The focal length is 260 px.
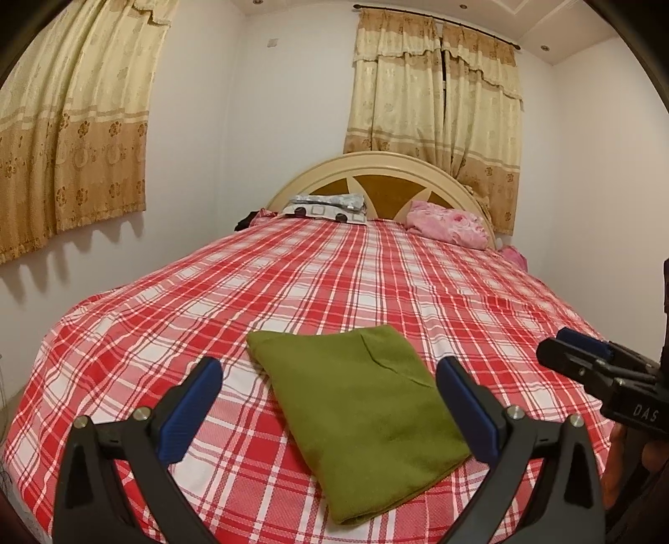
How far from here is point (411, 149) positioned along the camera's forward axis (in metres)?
1.680

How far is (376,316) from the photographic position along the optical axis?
0.532 metres

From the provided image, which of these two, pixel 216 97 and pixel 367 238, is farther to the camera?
pixel 216 97

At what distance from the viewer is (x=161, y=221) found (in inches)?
55.28

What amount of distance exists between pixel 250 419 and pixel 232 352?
0.442 ft

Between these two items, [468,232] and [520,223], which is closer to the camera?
[468,232]

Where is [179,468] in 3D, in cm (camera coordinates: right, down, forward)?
(-15.3, 18.8, 18.0)

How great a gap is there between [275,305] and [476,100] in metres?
2.154

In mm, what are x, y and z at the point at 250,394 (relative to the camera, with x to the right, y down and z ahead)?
(-98, 139, 295)

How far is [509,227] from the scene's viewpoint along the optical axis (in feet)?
5.505

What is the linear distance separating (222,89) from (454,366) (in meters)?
2.456

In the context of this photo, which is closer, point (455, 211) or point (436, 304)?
point (436, 304)

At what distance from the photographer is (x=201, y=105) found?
141.7 centimetres

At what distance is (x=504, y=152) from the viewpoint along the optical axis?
1.490 m

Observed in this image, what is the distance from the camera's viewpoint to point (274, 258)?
0.814 metres

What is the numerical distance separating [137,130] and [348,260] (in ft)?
4.395

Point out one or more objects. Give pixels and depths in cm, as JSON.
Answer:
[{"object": "red plaid bed", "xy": [376, 285], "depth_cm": 66.9}, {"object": "folded green garment", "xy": [359, 402], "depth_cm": 25.1}]

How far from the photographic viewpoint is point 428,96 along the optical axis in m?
1.455
